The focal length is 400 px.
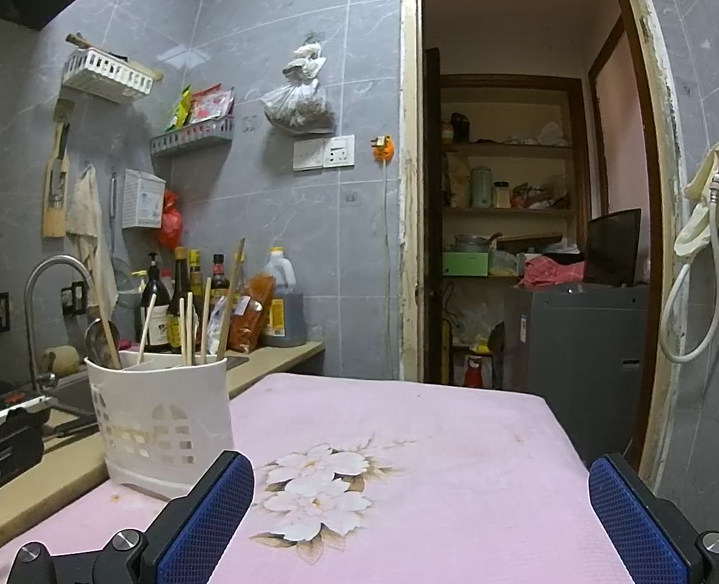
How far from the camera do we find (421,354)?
1.049m

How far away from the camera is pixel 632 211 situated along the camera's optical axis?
121.9 centimetres

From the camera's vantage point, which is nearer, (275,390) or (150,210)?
(275,390)

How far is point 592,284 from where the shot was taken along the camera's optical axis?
58.40 inches

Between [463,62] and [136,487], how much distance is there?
2.478 meters

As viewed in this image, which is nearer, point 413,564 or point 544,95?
point 413,564

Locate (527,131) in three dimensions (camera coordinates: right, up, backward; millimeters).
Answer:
(954, 979, -2107)

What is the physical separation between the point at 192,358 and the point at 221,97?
98.8cm

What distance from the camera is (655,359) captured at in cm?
88.3

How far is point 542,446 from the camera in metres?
0.392

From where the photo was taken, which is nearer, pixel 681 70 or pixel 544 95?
pixel 681 70

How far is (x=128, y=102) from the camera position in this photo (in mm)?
923

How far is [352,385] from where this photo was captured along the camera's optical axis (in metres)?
0.640

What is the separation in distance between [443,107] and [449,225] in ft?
2.462

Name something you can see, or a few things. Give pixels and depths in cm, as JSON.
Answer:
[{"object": "cloth", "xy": [453, 557], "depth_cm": 23.0}, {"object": "open doorway", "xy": [525, 215], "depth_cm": 211.9}]

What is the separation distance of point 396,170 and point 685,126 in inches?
32.25

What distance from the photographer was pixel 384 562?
0.233 m

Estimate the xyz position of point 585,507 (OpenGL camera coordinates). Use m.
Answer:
(0.184, -0.177, -0.260)
